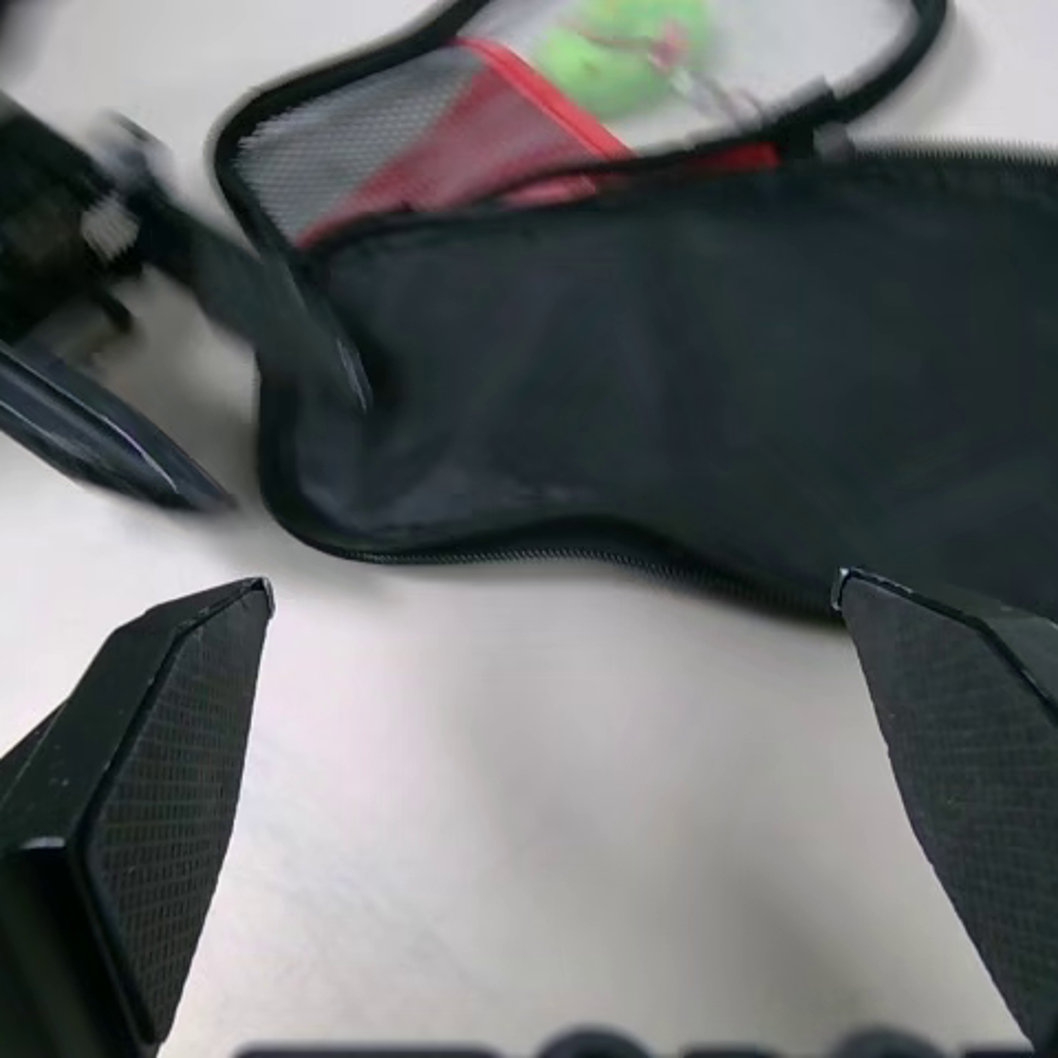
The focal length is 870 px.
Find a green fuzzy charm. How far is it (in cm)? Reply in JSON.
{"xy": [616, 56], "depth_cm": 32.9}
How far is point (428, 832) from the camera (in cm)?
18.8
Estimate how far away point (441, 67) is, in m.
0.34
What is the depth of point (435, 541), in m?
0.22
